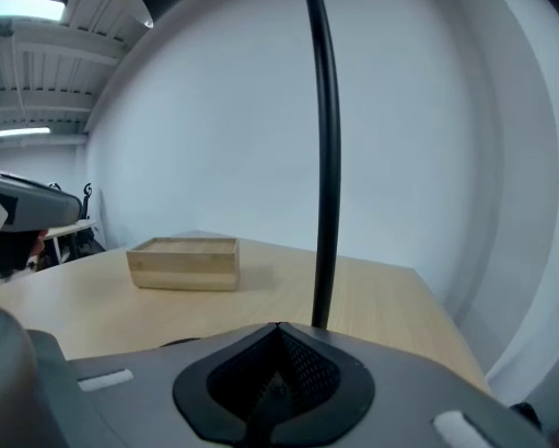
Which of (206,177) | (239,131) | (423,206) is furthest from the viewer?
(206,177)

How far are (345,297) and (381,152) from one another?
1.494 feet

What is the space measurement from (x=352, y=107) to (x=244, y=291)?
64.2 centimetres

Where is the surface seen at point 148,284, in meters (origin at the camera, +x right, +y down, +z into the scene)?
(-0.274, 0.118, 0.273)

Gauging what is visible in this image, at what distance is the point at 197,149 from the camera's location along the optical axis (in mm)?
791

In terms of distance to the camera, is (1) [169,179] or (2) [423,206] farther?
(1) [169,179]

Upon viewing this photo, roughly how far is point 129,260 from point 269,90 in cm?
75.1

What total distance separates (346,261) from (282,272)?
0.230 meters

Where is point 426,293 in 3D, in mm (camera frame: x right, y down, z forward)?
(365, 159, 307)

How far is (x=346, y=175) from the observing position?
0.522 metres

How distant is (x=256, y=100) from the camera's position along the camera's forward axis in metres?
0.624

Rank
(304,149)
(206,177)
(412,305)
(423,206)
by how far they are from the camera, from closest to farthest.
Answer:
1. (412,305)
2. (423,206)
3. (304,149)
4. (206,177)

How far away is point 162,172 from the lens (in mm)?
953

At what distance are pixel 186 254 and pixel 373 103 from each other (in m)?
0.690

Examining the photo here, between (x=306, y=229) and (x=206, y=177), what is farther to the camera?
(x=206, y=177)

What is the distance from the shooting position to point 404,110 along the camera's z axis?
41.5cm

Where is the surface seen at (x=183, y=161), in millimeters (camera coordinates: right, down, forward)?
(-544, -368, 849)

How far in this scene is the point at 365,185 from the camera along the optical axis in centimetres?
50.0

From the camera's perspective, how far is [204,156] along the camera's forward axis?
77.4cm

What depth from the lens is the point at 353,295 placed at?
12.23 inches

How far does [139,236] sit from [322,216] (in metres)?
1.770

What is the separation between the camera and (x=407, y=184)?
447 millimetres

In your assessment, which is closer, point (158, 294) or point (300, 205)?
point (158, 294)
